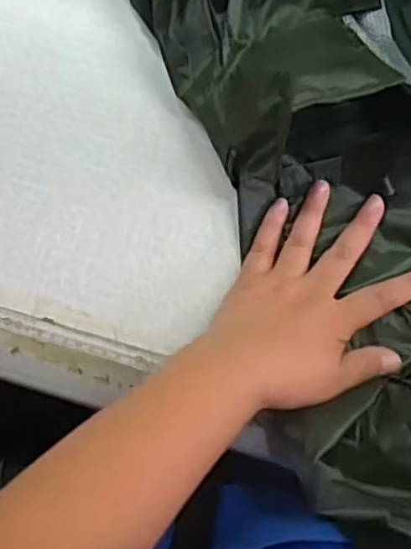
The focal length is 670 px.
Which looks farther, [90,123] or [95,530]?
[90,123]

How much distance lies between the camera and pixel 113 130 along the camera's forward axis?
48.4cm

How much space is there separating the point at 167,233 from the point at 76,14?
181 mm

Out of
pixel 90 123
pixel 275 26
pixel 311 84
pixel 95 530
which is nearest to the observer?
pixel 95 530

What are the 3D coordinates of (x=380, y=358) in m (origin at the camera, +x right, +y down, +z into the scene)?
(0.114, 0.054, 0.446)

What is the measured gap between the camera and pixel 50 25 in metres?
0.492

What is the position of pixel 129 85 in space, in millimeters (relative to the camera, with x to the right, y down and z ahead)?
(-56, -140, 483)

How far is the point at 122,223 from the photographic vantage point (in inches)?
19.01

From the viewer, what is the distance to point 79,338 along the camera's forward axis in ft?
1.580

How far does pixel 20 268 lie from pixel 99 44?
0.581 ft

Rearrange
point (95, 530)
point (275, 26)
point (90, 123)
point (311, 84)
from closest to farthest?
point (95, 530) → point (311, 84) → point (275, 26) → point (90, 123)

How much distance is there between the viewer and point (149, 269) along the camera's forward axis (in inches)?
18.80

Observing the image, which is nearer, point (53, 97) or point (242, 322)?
point (242, 322)

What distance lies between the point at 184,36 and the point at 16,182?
164mm

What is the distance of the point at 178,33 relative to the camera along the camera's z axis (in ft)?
1.483

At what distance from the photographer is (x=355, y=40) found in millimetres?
428

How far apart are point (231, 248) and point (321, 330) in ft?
0.289

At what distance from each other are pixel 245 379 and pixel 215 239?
0.120 metres

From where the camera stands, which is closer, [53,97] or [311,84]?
[311,84]

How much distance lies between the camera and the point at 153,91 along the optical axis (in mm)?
482

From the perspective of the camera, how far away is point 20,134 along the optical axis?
0.491 meters

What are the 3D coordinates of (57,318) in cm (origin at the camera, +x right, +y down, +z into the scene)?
(-10.7, 3.2, 48.3)

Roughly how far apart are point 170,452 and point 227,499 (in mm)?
213
